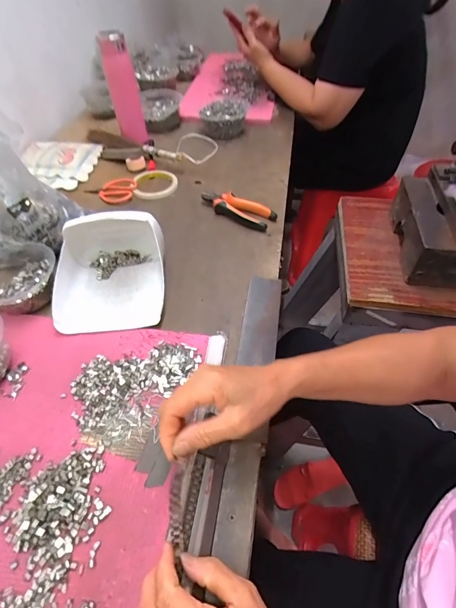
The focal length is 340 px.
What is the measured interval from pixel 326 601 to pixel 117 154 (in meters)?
0.891

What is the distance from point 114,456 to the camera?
0.358 metres

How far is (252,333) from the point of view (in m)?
0.462

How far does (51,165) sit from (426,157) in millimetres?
2173

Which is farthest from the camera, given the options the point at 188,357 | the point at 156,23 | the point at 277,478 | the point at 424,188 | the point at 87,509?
the point at 156,23

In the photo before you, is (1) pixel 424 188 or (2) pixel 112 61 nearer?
(1) pixel 424 188

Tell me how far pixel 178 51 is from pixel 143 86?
0.970 feet

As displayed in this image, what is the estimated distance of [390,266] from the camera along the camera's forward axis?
59.4 centimetres

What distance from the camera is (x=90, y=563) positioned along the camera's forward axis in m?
0.300

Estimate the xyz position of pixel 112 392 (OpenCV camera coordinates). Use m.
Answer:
(-0.136, 0.105, 0.399)

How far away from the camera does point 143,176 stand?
72.1 centimetres

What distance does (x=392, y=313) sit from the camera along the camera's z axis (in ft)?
1.832

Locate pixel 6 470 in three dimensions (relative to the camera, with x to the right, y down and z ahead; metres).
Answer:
(-0.228, 0.172, 0.349)

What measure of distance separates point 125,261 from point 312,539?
0.719 metres

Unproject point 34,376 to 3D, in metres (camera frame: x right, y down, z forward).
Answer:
(-0.241, 0.090, 0.421)

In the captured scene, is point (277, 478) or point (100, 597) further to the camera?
point (277, 478)

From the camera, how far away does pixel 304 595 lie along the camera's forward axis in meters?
0.452

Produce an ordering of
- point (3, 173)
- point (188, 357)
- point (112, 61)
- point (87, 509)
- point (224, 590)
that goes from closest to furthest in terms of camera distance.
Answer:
point (224, 590) < point (87, 509) < point (188, 357) < point (3, 173) < point (112, 61)

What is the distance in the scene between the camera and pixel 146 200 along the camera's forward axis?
682 millimetres

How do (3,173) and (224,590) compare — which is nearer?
(224,590)

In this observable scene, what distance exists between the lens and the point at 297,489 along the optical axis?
94.3 centimetres

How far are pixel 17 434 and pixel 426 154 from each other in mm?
2446

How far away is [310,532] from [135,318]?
0.665 metres
